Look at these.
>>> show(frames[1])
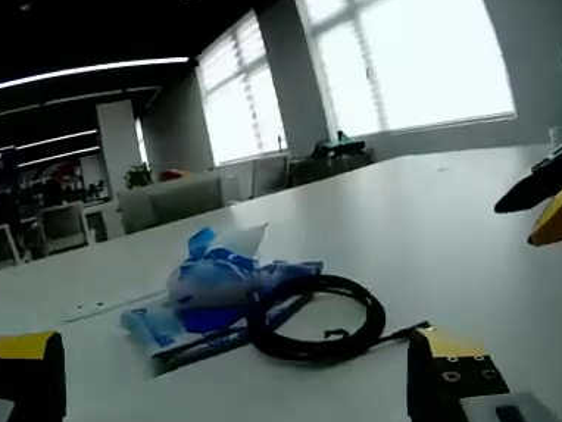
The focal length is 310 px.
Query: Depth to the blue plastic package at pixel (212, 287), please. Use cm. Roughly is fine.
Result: 31
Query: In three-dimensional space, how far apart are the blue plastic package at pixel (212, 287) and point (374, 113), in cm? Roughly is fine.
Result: 265
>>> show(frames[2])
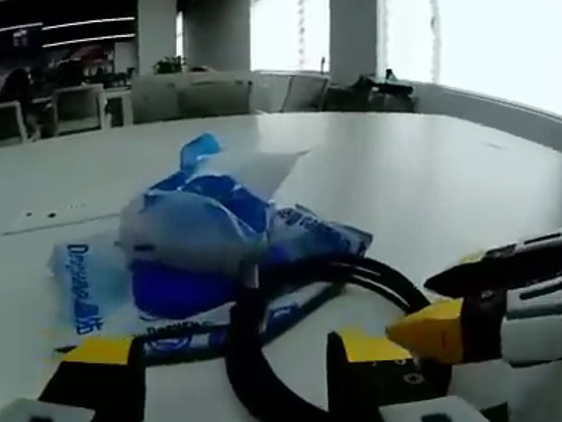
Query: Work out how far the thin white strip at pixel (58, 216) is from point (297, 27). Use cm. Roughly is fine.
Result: 390
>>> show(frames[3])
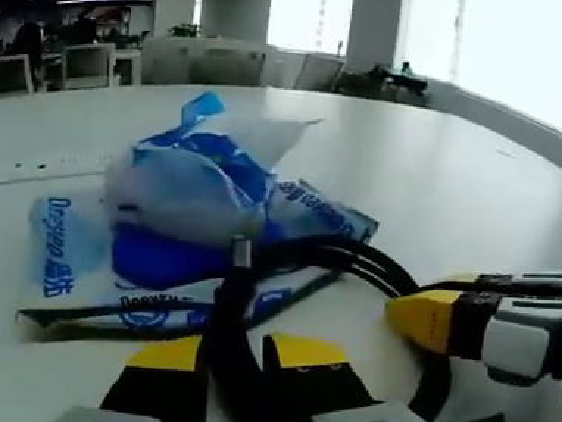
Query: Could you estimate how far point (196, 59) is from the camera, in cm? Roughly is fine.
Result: 89
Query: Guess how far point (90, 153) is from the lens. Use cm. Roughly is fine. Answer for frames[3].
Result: 31
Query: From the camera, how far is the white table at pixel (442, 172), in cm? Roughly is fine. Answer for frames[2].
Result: 51
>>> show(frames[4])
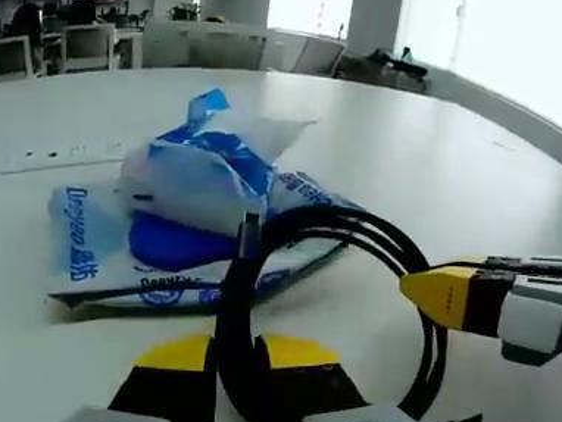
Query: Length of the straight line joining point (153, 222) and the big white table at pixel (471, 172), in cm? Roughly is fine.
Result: 54
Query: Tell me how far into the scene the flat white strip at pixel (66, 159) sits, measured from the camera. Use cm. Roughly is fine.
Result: 28
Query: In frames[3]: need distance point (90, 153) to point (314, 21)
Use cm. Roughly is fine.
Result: 335
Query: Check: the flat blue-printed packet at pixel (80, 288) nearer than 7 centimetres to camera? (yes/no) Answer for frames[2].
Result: no
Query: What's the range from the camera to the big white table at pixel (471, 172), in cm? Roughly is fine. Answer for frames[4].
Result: 50
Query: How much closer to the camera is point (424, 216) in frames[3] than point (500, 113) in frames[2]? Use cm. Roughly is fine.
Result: 136
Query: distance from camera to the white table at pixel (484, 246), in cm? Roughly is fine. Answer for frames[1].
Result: 35
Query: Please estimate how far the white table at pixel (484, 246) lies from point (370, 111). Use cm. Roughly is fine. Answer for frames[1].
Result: 254
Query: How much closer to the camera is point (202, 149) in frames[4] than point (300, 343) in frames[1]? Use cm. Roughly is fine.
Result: 3
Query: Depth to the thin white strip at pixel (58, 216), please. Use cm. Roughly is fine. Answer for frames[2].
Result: 28
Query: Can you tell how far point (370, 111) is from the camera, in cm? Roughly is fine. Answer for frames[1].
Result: 265
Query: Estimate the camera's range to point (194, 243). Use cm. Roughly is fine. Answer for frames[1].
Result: 38
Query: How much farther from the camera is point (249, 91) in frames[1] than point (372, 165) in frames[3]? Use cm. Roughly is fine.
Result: 351
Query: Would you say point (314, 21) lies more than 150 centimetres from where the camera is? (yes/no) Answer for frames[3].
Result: yes
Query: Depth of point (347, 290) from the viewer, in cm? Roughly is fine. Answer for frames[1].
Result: 32
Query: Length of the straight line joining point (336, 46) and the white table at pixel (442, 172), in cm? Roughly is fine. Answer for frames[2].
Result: 292
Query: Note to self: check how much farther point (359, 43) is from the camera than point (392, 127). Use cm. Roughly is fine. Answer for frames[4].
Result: 173
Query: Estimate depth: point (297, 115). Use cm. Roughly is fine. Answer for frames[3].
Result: 65
